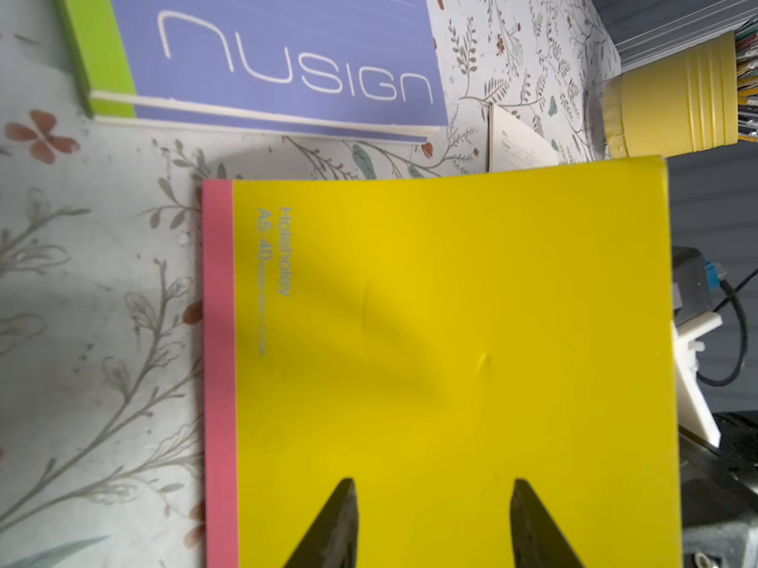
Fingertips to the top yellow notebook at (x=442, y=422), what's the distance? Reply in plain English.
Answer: Right now, the top yellow notebook at (x=442, y=422) is 2.1 cm from the gripper tips.
